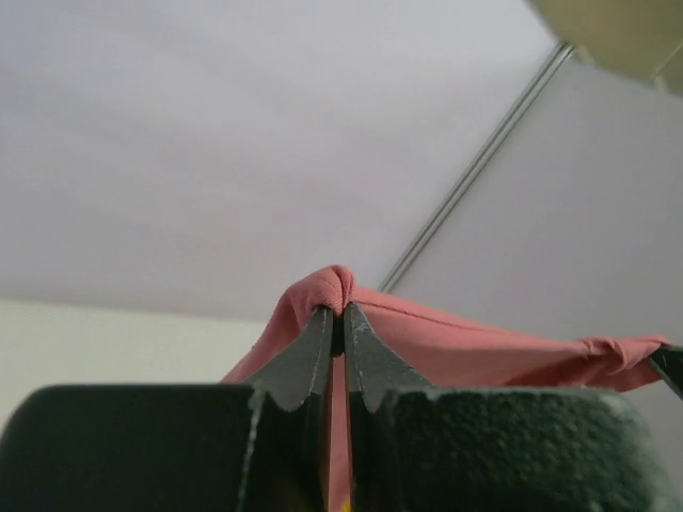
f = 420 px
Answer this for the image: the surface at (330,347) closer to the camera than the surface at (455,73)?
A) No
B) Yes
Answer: B
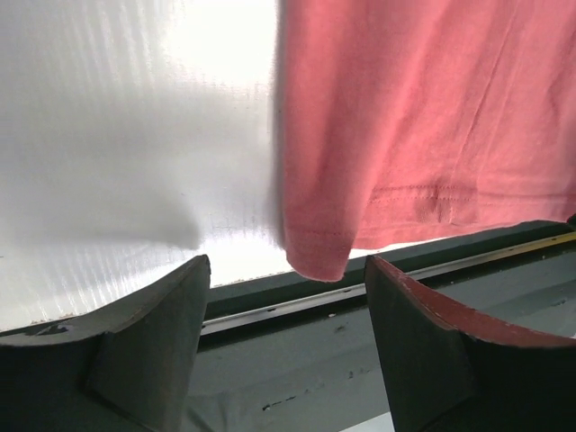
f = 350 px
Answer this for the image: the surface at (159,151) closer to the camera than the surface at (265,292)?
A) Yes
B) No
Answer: A
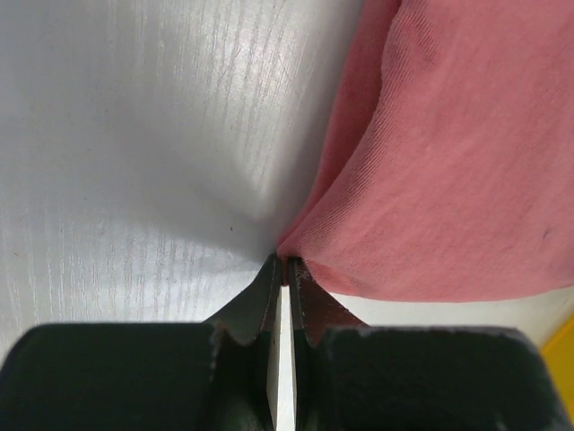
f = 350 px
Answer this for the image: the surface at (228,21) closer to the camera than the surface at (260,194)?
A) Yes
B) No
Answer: A
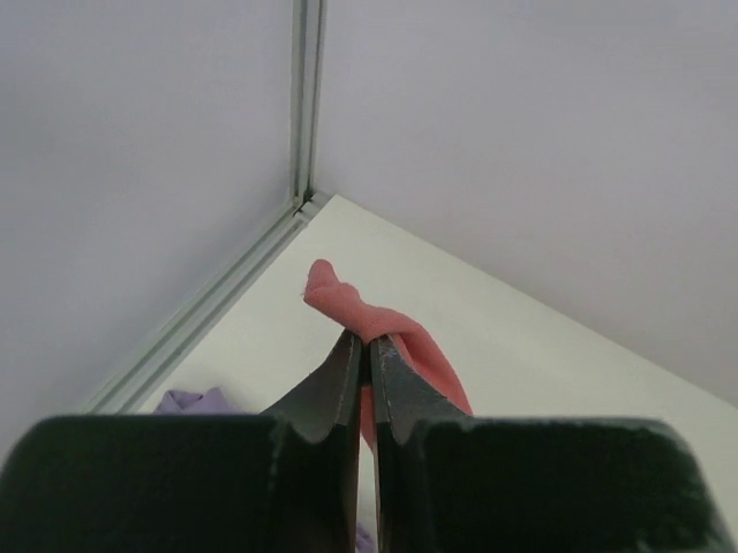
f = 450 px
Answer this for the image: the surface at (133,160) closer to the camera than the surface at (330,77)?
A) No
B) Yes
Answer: B
